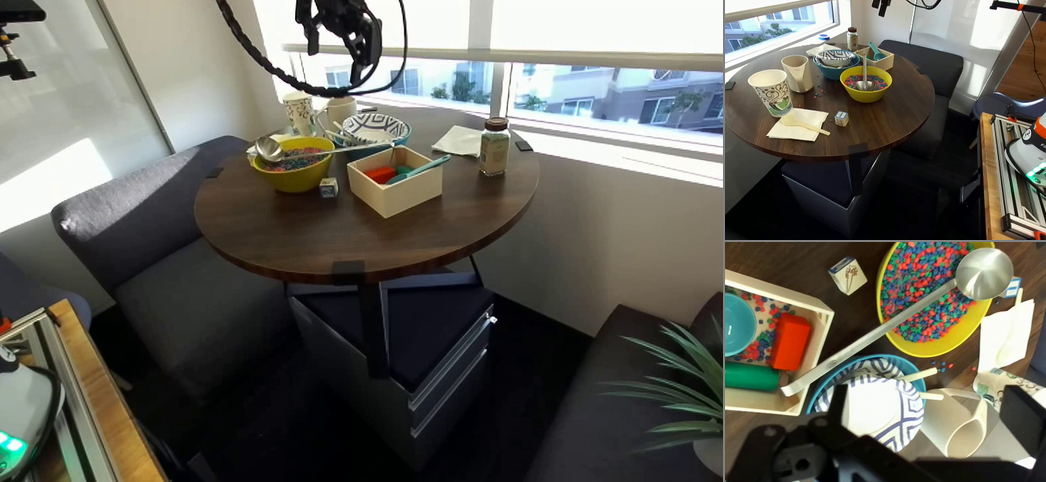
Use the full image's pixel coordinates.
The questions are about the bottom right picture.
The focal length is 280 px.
Input: Distance from camera: which is greater, the light wooden box at (x=756, y=287) or the yellow bowl at (x=950, y=346)?
Output: the yellow bowl
Input: Distance from camera: which is greater, the blue bowl at (x=910, y=367) or the red block at (x=790, y=341)?
Output: the blue bowl
Input: Distance from camera: which is greater, the white bowl at (x=878, y=405) or the metal ladle at (x=869, y=337)?
Output: the white bowl
Input: Distance from camera: which is greater, the cereal at (x=919, y=281) or the mug at (x=950, y=416)?
Output: the mug
Input: How far would I have to move to get from the mug at (x=950, y=416) to the red block at (x=790, y=341) in a straight line? Round it.
Output: 10 inches
Input: What is the direct line distance between the light wooden box at (x=756, y=287) and the blue bowl at (x=910, y=367)? Round it.
Output: 8 inches
Input: From the white bowl at (x=878, y=405), how far is the metal ladle at (x=869, y=337)? Round it.
Output: 5 inches
